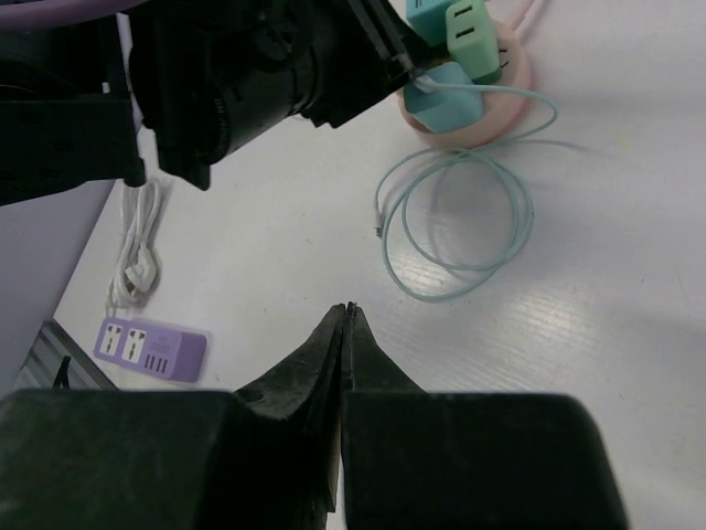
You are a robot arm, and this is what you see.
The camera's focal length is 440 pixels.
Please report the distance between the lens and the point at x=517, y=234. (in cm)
30.3cm
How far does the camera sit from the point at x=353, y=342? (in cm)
10.6cm
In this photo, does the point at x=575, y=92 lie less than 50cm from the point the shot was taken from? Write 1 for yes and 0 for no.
1
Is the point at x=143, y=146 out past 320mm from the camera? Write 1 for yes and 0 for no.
1
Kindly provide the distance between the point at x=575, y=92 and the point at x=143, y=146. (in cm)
59.2cm
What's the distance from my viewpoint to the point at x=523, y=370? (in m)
0.275m
